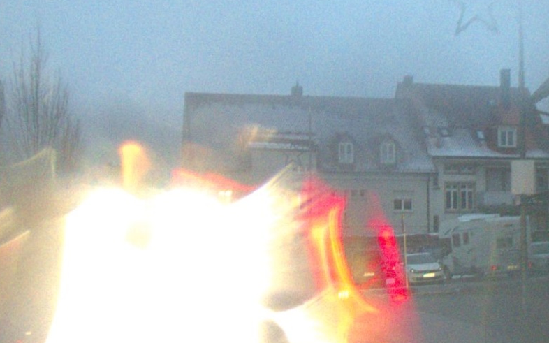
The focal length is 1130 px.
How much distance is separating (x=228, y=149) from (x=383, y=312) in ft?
184

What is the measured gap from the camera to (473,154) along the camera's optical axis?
3066 inches

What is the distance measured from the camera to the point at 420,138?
77.7m

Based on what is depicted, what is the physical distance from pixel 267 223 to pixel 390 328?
54.2 metres

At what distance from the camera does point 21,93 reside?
32539 mm

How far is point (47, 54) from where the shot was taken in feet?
108

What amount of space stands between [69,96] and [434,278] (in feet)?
78.4

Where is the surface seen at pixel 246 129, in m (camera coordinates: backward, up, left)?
(-76.39, 2.63, 1.83)

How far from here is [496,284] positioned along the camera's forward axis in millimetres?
44346

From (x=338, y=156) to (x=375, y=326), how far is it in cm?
5598

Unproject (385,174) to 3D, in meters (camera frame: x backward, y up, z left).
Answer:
(-75.04, -0.20, -7.40)

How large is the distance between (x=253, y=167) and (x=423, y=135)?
1259 cm

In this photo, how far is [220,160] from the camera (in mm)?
74037

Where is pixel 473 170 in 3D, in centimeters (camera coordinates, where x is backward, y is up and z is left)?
(-7791, 16, -1381)

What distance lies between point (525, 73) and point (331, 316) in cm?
563

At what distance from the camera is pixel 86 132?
32491 mm

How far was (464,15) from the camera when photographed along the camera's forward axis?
67.5 feet

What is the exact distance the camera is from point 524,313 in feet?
66.1
